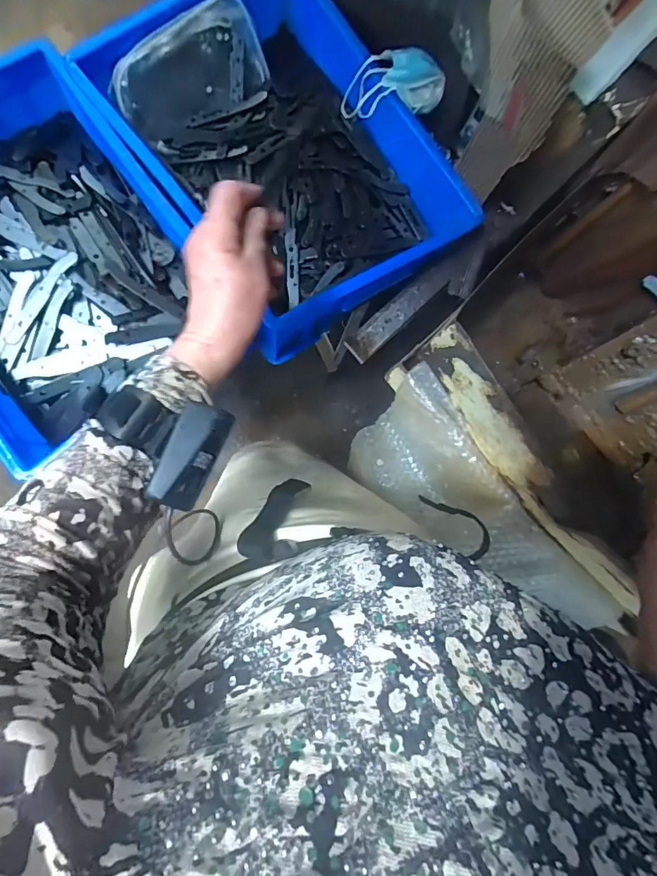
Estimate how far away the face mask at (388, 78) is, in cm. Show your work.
Edges: (343, 95), (445, 86)
Physical size ≈ 12.3 cm
Size in the image = √((445 − 343)² + (95 − 86)²) = 102 px
Focal length ≈ 440 px
Depth = focal length × physical size / size in the image = 440 × 12.3 / 102 = 53.1 cm
